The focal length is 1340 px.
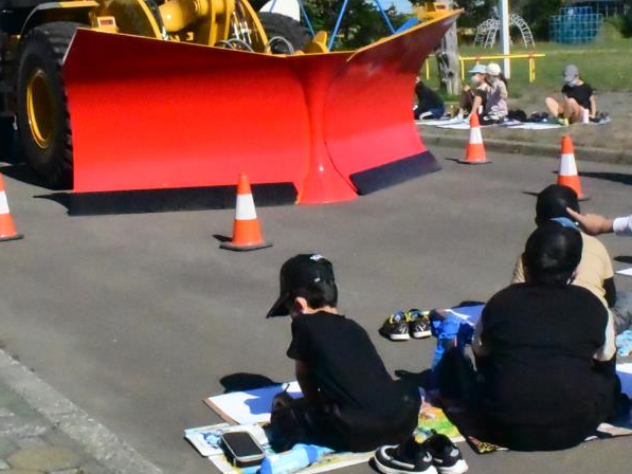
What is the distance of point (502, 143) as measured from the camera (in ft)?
51.6

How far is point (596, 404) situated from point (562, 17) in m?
64.1

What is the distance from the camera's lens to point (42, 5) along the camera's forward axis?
1368 cm

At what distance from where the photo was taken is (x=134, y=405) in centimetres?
620

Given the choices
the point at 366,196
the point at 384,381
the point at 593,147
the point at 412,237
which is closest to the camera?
the point at 384,381

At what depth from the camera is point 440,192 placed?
12.5m

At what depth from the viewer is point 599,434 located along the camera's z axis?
5.53 metres

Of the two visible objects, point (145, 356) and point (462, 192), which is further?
point (462, 192)

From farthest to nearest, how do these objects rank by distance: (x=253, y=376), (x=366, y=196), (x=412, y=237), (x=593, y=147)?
(x=593, y=147), (x=366, y=196), (x=412, y=237), (x=253, y=376)

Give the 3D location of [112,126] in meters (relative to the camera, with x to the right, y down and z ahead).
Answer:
(-1.74, -0.95, 11.45)

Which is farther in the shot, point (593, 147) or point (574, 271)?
point (593, 147)

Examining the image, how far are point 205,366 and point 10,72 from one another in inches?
344

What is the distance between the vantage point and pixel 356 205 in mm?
11686

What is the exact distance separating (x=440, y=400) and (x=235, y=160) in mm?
6093

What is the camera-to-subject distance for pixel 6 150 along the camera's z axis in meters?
16.3

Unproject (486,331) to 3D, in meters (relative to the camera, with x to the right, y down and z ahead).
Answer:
(0.67, 0.37, 5.34)

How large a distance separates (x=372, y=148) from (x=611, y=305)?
644 centimetres

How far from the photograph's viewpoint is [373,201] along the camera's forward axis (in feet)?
39.0

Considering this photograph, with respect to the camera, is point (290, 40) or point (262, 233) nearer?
point (262, 233)

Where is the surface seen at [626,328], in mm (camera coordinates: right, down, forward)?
(1573, 462, 6901)

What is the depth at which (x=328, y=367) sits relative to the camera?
5172 mm

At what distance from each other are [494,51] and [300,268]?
30620mm

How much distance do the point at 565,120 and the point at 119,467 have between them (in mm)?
13345
